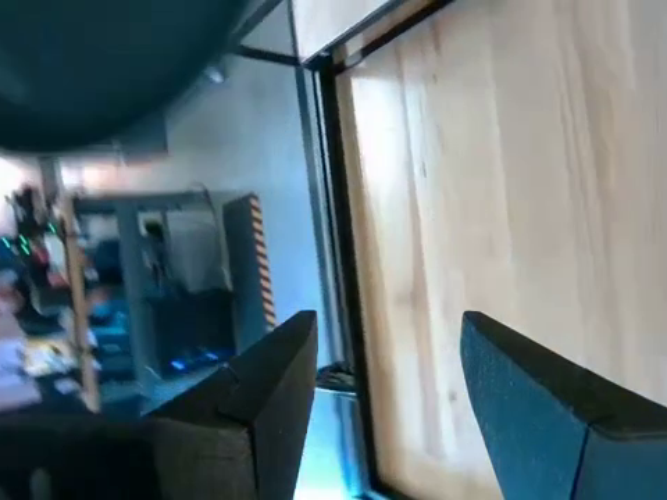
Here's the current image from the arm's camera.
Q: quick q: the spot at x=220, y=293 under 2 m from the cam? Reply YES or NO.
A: NO
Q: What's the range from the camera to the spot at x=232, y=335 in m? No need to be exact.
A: 3.2 m.
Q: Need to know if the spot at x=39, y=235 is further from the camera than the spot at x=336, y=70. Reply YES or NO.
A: YES
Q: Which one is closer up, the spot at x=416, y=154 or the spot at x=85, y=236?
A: The spot at x=416, y=154 is in front.
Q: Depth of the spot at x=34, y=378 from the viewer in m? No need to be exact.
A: About 3.4 m.
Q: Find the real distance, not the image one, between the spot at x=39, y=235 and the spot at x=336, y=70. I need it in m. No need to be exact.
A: That's roughly 3.2 m.
